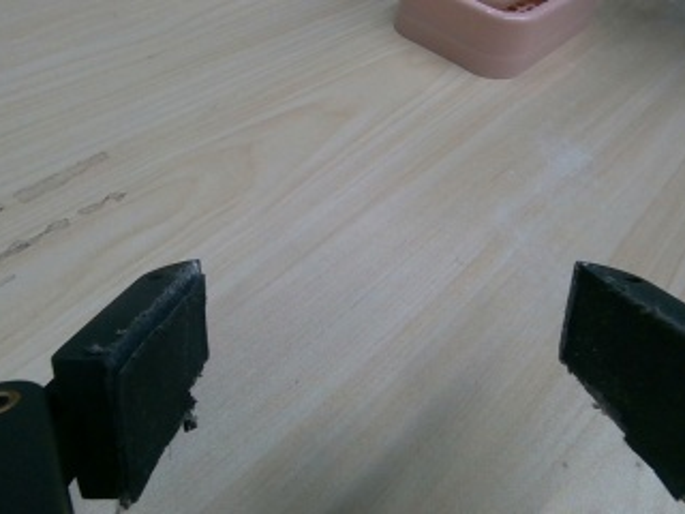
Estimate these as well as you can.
> What is the direct line distance between pixel (645, 401) and the desk located at (320, 193), in m?
0.148
> What is the direct line distance between pixel (305, 273) and pixel (108, 174), in m?
0.098
> What is the direct line distance between pixel (583, 82) and pixel (142, 202), in m?
0.250
> What is the direct line distance between pixel (24, 189) and pixel (641, 58), in m?
0.348
